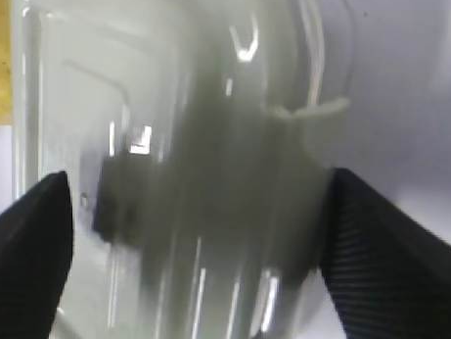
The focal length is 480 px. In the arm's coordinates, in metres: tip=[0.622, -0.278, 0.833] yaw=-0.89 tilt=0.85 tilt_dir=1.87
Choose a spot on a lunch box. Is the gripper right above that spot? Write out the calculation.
Lunch box: at (168, 72)
Where the gripper would land: (195, 202)
Gap right in the image: about 0.013 m, after correcting for the viewing angle (in raw pixels, the point is left of the landing spot)
Gap up in the image: about 0.036 m
Image right, in the arm's axes = (cos(yaw), sin(yaw)) = (cos(-0.89), sin(-0.89)) = (0.629, -0.777)
Image up, in the arm's axes = (-sin(yaw), cos(yaw)) = (0.777, 0.629)
Move = gap right * image right + gap up * image up = 0.013 * (0.629, -0.777) + 0.036 * (0.777, 0.629) = (0.036, 0.013) m
Target = tip + move = (0.622, -0.278) + (0.036, 0.013) = (0.658, -0.265) m
Distance to move = sqrt(0.036^2 + 0.013^2) = 0.038 m
Lined up (within 0.02 m)? 0.038 >= 0.02, so no
